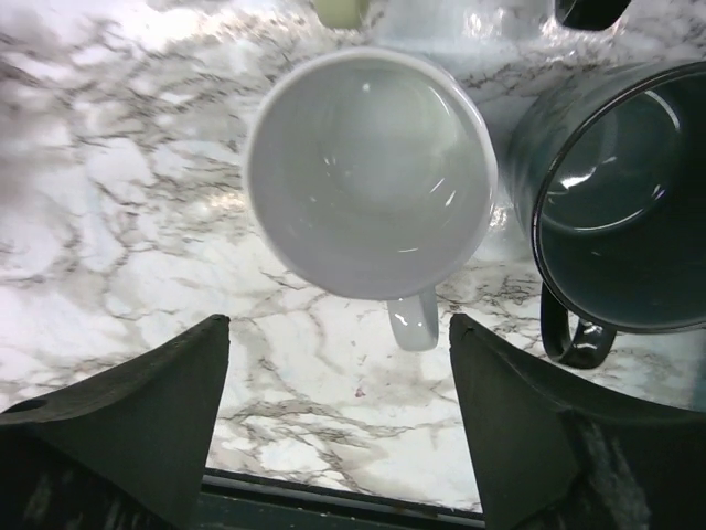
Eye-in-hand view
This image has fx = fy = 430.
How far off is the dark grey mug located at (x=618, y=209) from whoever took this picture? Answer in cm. 21.3 cm
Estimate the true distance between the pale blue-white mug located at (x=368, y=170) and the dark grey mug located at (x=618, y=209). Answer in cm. 12.7 cm
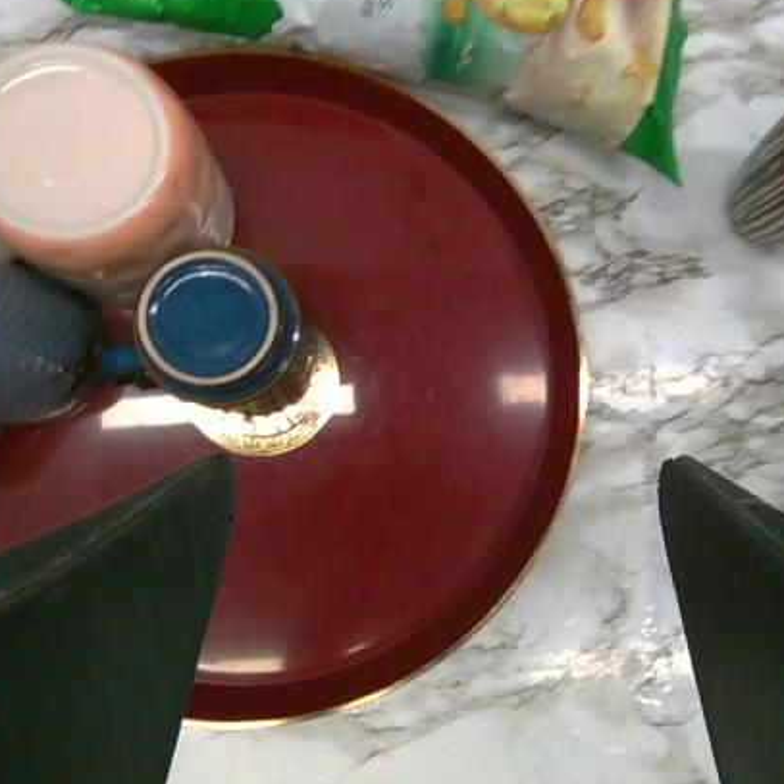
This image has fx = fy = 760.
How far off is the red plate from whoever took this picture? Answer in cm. 36.8 cm
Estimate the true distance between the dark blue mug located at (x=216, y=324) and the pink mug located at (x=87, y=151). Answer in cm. 7.5 cm
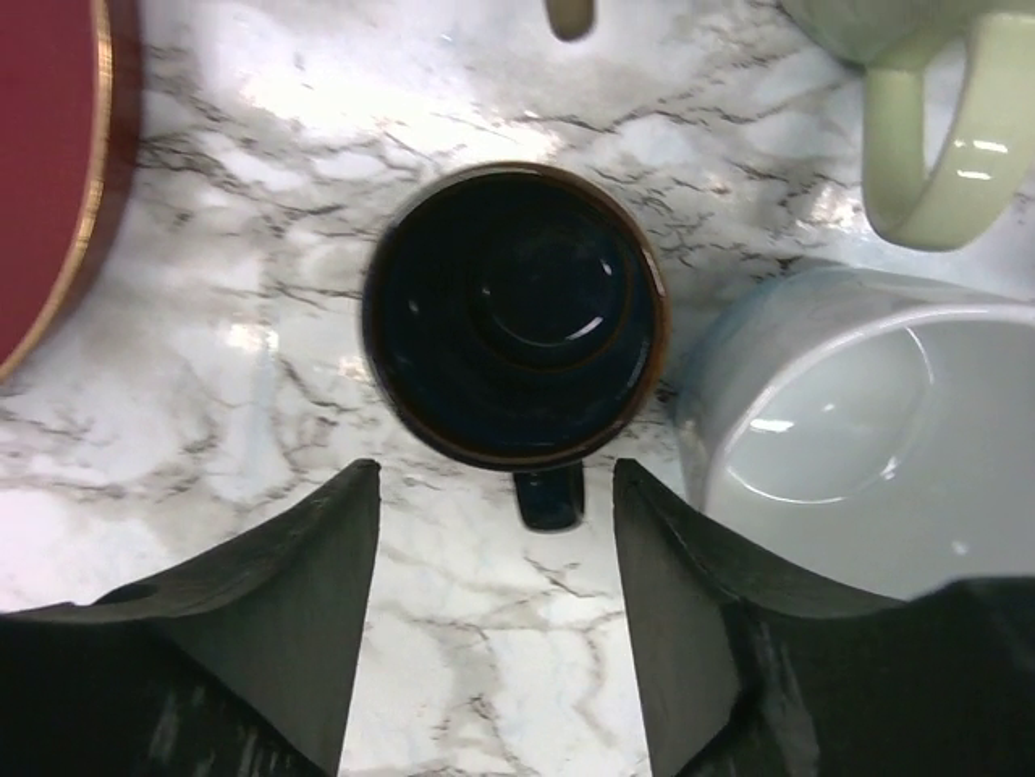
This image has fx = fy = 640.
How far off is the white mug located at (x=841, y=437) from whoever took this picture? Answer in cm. 20.4 cm
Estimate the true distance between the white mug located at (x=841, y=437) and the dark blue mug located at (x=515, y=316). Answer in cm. 11.3 cm
